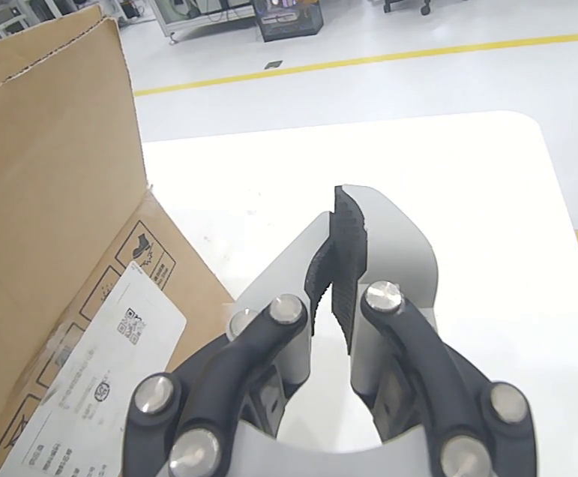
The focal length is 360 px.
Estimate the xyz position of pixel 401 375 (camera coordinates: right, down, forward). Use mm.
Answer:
(24, 30, 76)

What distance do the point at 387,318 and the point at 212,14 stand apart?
372.1 centimetres

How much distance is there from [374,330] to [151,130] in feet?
8.05

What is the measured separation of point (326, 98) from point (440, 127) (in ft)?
5.46

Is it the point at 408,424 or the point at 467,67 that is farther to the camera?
the point at 467,67

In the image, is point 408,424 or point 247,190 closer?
point 408,424

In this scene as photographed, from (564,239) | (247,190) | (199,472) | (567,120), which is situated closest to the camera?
(199,472)

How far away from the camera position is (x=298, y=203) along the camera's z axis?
16.58 inches

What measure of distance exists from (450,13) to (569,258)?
2.71 m

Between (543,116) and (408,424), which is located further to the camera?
(543,116)

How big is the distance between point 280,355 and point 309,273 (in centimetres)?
2.6

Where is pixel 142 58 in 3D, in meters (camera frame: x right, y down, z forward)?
(-1.397, -1.690, 3.438)

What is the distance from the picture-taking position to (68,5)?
4.32 m

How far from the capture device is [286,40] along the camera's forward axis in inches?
108.72

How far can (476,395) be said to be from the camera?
0.07m

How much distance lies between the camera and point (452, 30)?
6.896ft

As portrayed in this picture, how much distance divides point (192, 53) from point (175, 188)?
10.165 feet

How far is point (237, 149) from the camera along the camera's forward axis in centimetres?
53.1

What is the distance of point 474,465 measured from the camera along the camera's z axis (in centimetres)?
5.5

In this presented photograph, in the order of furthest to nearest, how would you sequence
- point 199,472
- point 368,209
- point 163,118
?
point 163,118 → point 368,209 → point 199,472

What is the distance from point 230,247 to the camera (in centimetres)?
40.8

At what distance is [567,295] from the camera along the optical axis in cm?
24.9

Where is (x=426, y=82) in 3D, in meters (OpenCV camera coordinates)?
(0.711, -0.820, 1.775)
